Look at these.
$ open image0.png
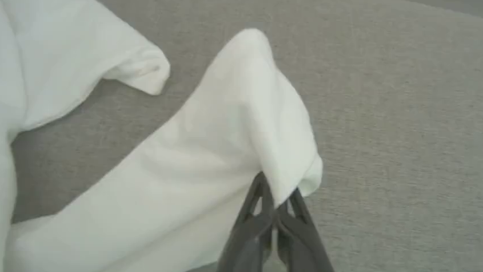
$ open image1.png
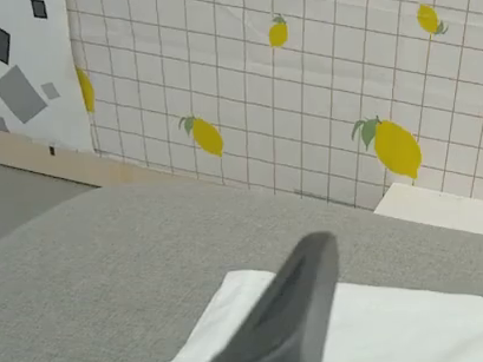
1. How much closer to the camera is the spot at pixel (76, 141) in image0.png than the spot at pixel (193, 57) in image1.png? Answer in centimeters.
85.1 cm.
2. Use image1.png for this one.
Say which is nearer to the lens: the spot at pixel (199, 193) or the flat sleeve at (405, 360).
The flat sleeve at (405, 360).
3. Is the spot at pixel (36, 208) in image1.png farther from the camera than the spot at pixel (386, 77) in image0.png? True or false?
True.
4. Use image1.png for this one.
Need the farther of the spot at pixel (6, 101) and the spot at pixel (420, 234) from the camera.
The spot at pixel (6, 101).
